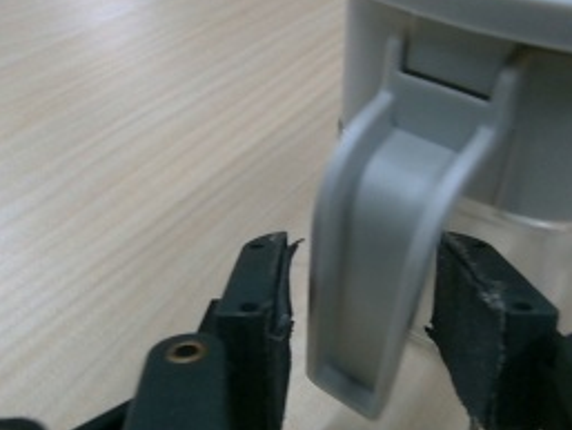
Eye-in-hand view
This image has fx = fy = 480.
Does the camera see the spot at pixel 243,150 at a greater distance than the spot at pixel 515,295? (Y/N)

Y.

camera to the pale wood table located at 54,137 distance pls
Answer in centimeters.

About 24 cm.

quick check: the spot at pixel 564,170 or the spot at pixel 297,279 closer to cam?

The spot at pixel 564,170.

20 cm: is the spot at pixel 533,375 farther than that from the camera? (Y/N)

N.

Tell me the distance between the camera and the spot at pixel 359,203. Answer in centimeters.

About 8 cm.

